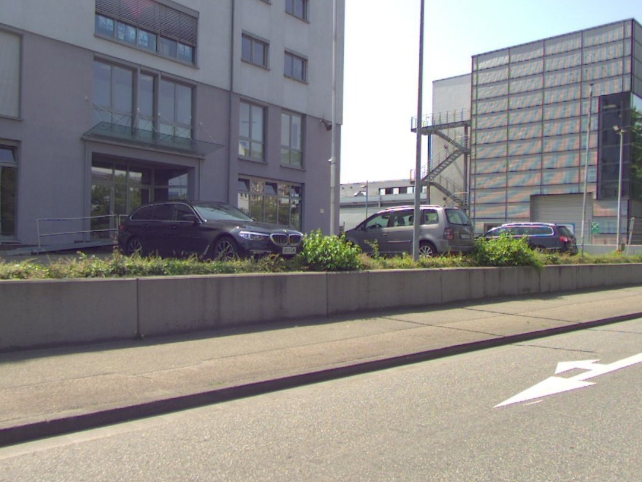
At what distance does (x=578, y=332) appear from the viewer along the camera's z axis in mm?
11736

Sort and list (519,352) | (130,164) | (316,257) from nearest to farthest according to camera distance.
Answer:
(519,352) < (316,257) < (130,164)

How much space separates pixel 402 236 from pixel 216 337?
384 inches

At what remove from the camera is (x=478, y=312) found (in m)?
13.1

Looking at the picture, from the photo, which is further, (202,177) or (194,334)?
(202,177)

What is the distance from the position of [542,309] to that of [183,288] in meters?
9.02

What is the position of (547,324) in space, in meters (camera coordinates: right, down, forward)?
(4.21, 1.53, 11.86)

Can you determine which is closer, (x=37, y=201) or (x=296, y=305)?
(x=296, y=305)

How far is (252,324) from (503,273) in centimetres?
924

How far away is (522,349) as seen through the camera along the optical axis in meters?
9.43

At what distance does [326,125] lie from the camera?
31.1 metres

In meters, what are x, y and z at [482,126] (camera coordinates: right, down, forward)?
(12.05, -8.31, 47.13)

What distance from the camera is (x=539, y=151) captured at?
1748 inches

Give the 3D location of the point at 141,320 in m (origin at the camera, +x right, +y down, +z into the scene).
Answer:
(-2.55, 1.09, 8.09)

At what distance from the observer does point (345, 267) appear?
12.2 m

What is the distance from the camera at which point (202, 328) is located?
350 inches

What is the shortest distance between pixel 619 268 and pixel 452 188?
1167 inches

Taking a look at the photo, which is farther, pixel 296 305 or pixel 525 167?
pixel 525 167

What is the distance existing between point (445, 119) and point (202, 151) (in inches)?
1403

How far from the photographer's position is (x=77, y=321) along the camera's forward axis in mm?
7333

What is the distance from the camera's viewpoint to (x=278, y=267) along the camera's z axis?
35.4ft

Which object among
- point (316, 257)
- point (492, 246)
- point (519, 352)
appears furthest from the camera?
point (492, 246)

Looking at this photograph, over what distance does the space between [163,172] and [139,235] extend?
659 inches
